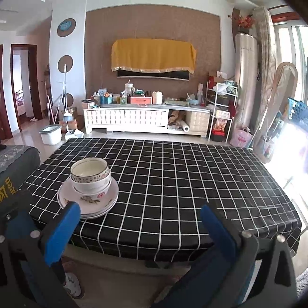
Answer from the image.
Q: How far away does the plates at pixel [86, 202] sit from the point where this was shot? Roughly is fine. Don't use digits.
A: thirty-four centimetres
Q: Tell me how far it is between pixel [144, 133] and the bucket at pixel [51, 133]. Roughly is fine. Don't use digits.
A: one hundred twenty-two centimetres
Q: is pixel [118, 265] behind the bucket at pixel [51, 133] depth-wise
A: no
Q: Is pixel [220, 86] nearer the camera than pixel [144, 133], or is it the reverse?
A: pixel [220, 86]
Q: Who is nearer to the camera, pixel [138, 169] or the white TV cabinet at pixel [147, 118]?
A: pixel [138, 169]
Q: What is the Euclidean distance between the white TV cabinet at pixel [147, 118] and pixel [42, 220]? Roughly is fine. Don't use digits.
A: one hundred sixty-seven centimetres
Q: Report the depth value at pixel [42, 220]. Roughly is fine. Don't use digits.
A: twenty-eight centimetres
